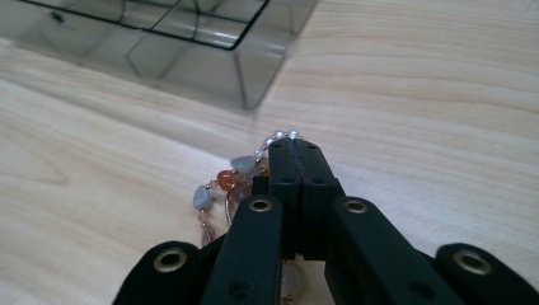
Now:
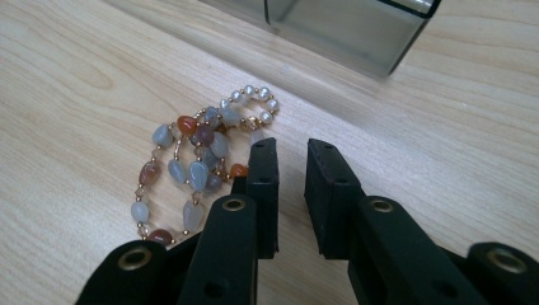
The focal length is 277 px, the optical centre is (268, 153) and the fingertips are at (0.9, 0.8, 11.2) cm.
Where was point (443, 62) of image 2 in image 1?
[304, 93]
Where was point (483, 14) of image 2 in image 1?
[337, 52]
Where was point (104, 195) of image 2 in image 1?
out of view
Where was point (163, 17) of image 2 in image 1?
[57, 86]
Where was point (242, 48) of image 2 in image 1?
[124, 104]
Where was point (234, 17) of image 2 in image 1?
[121, 79]
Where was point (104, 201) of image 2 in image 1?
out of view
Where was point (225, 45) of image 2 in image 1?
[110, 103]
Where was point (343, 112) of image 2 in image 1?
[213, 147]
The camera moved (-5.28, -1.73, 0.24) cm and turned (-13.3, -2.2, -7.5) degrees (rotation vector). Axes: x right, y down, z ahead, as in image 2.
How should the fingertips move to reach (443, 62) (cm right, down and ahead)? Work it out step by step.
In image 1: (304, 93)
Lens distortion: small
Corrected for the turn = (304, 93) rotated by (13.3, 2.2, 7.5) degrees = (331, 27)
Parallax in x = 331 - 443 = -112 px
Pixels from centre = 331 - 268 = 63 px
Depth = (focal length * move right - pixels from centre * move ahead) / parallax = (277 * (-5.28) - 63 * 0.24) / (-112) = (-1462.56 - 15.12) / (-112) = -1477.68 / (-112) = 13.2 cm
Right of the camera = (x - centre x) * depth / focal length = (443 - 268) * 13.2 / 277 = 8.3 cm
Down from the camera = (y - centre y) * depth / focal length = (62 - 153) * 13.2 / 277 = -4.3 cm
Offset = (right, down, depth) - fingertips = (8.3, -4.3, 13.2) - (0.9, 0.8, 11.2) = (7.4, -5.1, 2.0) cm
Is that point where the fingertips would close? no
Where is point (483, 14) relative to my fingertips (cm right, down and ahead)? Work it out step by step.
In image 1: (337, 52)
Lens distortion: small
Corrected for the turn = (337, 52) rotated by (13.3, 2.2, 7.5) degrees = (376, -18)
Parallax in x = 376 - 483 = -107 px
Pixels from centre = 376 - 268 = 108 px
Depth = (focal length * move right - pixels from centre * move ahead) / parallax = (277 * (-5.28) - 108 * 0.24) / (-107) = (-1462.56 - 25.92) / (-107) = -1488.48 / (-107) = 13.9 cm
Right of the camera = (x - centre x) * depth / focal length = (483 - 268) * 13.9 / 277 = 10.8 cm
Down from the camera = (y - centre y) * depth / focal length = (14 - 153) * 13.9 / 277 = -7.0 cm
Offset = (right, down, depth) - fingertips = (10.8, -7.0, 13.9) - (0.9, 0.8, 11.2) = (9.9, -7.8, 2.7) cm
Is that point where the fingertips would close? no
